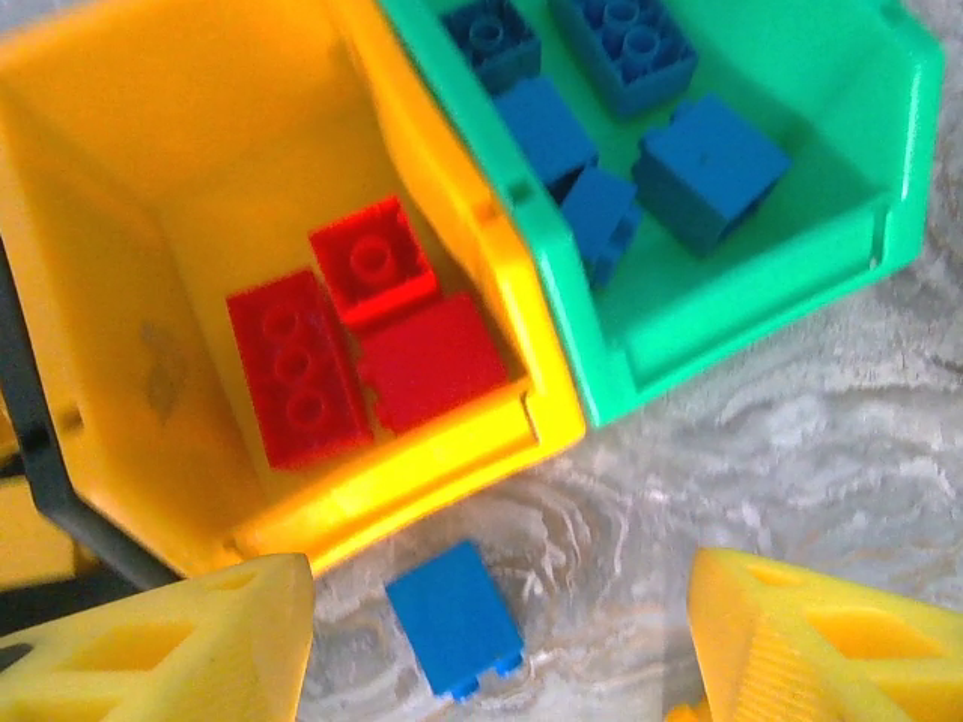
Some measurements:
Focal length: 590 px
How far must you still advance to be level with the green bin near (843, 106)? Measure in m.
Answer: 0.125 m
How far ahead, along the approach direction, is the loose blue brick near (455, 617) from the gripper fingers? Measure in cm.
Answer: 6.4 cm
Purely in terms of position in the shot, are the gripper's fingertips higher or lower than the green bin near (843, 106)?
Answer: lower
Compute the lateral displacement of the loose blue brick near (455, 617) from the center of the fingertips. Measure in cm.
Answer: left 1.3 cm
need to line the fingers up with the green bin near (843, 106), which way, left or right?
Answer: right
